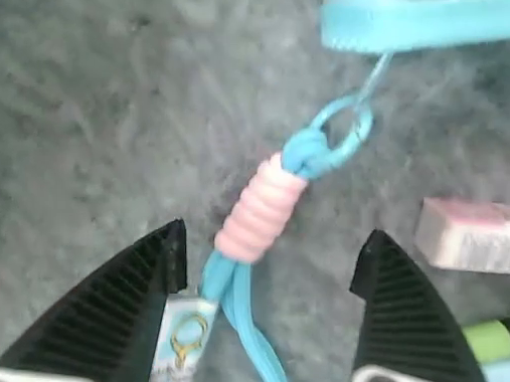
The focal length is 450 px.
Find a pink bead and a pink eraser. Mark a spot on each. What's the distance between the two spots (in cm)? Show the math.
Pink bead: at (262, 208), depth: about 13.6 cm
Pink eraser: at (481, 236), depth: about 13.3 cm
Gap across the image: about 6.4 cm
Depth gap = 13.6 - 13.3 = 0.3 cm
Distance = sqrt(gap across the image^2 + depth gap^2) = sqrt(6.4^2 + 0.3^2) = 6.4 cm
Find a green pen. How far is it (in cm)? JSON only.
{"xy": [501, 336], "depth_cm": 15.0}
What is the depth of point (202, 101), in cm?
13.2
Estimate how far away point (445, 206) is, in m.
0.14
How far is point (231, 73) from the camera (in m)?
0.13
